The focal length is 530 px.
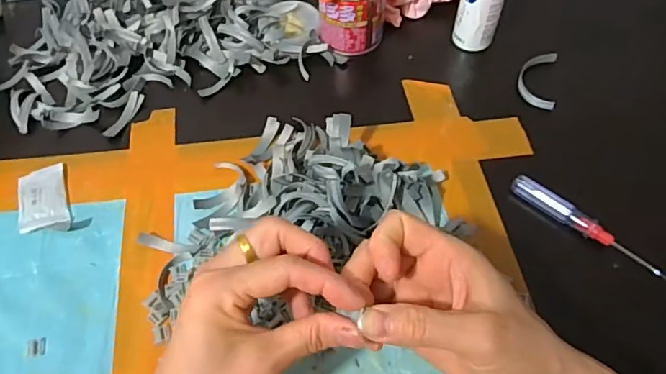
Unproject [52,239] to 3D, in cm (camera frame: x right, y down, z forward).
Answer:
(-23.3, 4.3, 42.6)

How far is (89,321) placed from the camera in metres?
0.39

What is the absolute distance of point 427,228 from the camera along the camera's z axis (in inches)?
11.94

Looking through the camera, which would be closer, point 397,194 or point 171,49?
point 397,194

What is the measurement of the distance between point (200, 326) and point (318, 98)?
0.34 meters

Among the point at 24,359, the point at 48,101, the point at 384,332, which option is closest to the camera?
the point at 384,332

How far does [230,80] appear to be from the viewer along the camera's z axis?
0.52 metres

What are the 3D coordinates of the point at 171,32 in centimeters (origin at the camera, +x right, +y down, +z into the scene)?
(-16.6, -15.9, 52.6)

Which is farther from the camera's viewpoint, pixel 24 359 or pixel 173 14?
pixel 173 14

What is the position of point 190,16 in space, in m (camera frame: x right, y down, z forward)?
(-0.148, -0.178, 0.534)

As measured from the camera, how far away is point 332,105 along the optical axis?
1.875 feet

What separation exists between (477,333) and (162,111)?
0.37 metres

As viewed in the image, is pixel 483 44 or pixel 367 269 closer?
pixel 367 269

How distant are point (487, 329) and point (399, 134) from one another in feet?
0.80

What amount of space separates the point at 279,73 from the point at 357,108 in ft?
0.31

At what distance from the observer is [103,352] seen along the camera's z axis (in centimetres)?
37.5

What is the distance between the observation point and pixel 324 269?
281 mm

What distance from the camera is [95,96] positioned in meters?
0.51

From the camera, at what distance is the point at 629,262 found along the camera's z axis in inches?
16.06

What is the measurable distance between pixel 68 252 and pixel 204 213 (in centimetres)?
11.3

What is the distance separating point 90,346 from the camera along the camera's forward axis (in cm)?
37.7

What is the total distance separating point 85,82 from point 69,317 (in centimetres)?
24.8

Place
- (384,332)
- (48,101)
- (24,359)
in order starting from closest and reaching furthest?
1. (384,332)
2. (24,359)
3. (48,101)
